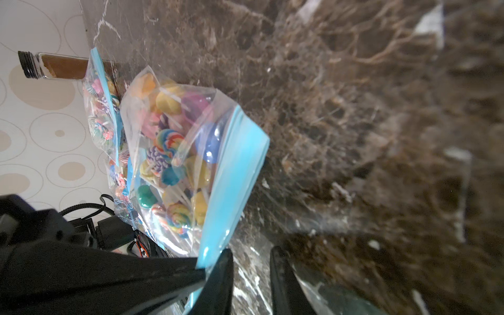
the ziploc bag located at x=98, y=88 sideways correction: Left 240 mm
fingertip plane to the ziploc bag located at x=98, y=88: 226 mm
